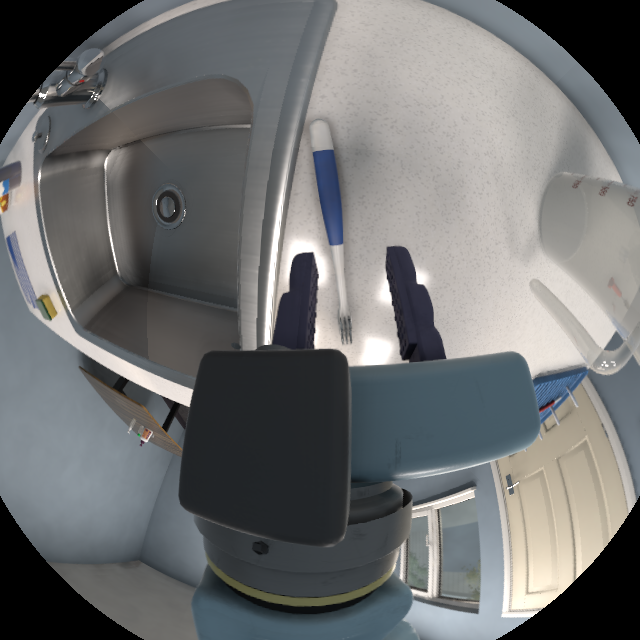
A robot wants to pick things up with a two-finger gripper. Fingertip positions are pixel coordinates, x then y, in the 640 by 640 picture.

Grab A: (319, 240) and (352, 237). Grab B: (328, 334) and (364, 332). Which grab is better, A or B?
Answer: A

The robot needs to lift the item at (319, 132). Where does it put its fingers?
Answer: [[313, 241], [358, 236]]

